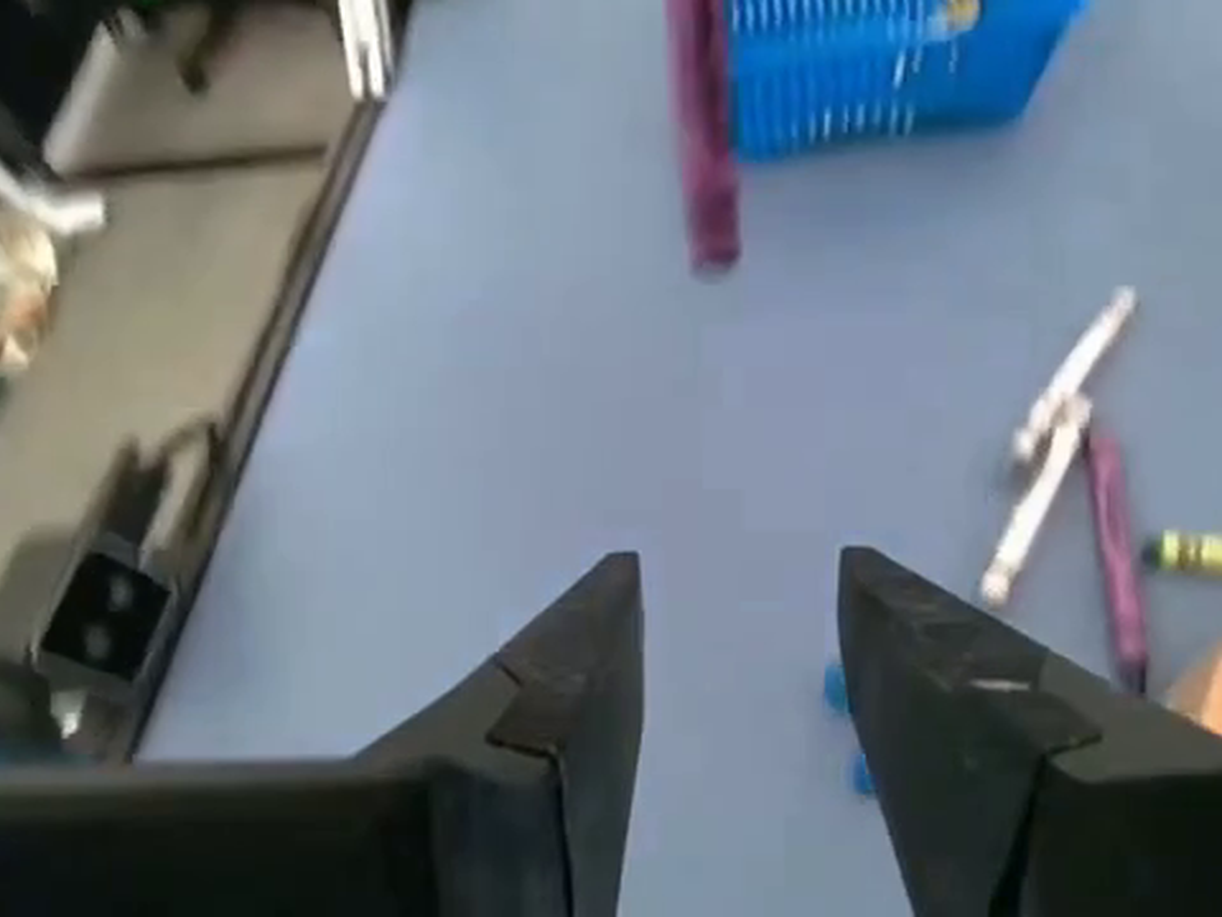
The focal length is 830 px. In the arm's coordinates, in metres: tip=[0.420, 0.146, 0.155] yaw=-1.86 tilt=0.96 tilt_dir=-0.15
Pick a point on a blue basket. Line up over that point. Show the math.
Blue basket: at (851, 67)
Where the gripper would land: (801, 815)
Gap right in the image ≈ 0.047 m
Gap up in the image ≈ 0.269 m
Image right, in the arm's axes = (cos(yaw), sin(yaw)) = (cos(-1.86), sin(-1.86)) = (-0.285, -0.958)
Image up, in the arm's axes = (-sin(yaw), cos(yaw)) = (0.958, -0.285)
Move = gap right × image right + gap up × image up = 0.047 × (-0.285, -0.958) + 0.269 × (0.958, -0.285) = (0.244, -0.122) m
Goal = tip + move = (0.420, 0.146) + (0.244, -0.122) = (0.664, 0.024) m
Distance to move = √(0.244² + (-0.122)²) = 0.273 m
Already lined up (within 0.02 m)? 0.273 ≥ 0.02, so no
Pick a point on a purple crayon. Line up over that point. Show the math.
Purple crayon: at (1129, 627)
Where the gripper would land: (801, 815)
Gap right in the image ≈ 0.101 m
Gap up in the image ≈ 0.048 m
Image right, in the arm's axes = (cos(yaw), sin(yaw)) = (cos(-1.86), sin(-1.86)) = (-0.285, -0.958)
Image up, in the arm's axes = (-sin(yaw), cos(yaw)) = (0.958, -0.285)
Move = gap right × image right + gap up × image up = 0.101 × (-0.285, -0.958) + 0.048 × (0.958, -0.285) = (0.017, -0.110) m
Goal = tip + move = (0.420, 0.146) + (0.017, -0.110) = (0.437, 0.036) m
Distance to move = √(0.017² + (-0.110)²) = 0.111 m
Already lined up (within 0.02 m)? 0.111 ≥ 0.02, so no
